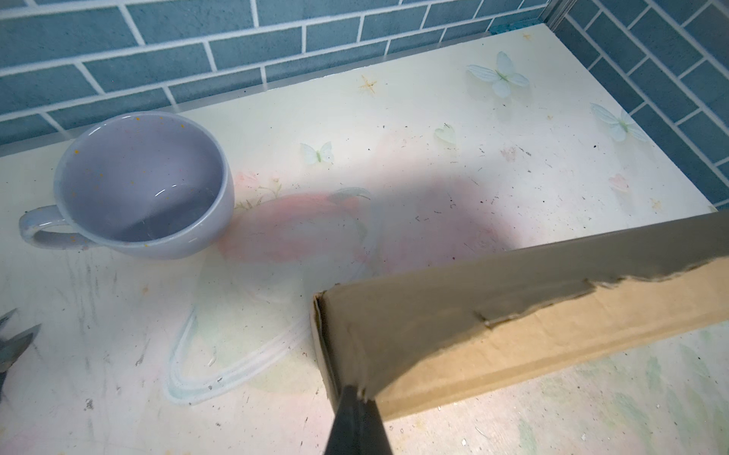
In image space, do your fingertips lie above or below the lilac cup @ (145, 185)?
below

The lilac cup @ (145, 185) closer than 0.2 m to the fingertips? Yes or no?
no

